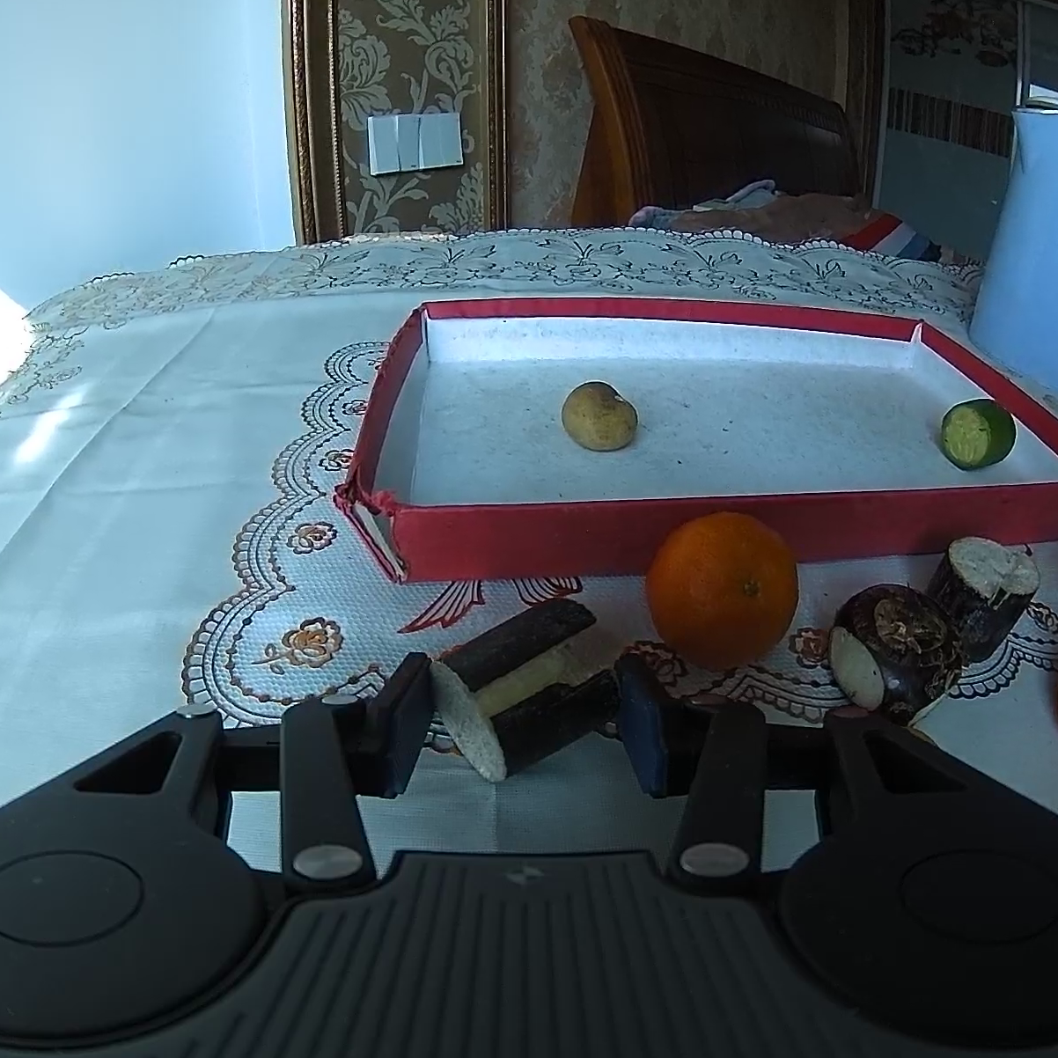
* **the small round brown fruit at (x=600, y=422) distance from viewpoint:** 0.26 m
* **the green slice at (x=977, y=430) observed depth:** 0.25 m
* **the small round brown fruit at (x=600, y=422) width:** 0.03 m
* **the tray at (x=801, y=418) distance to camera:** 0.30 m
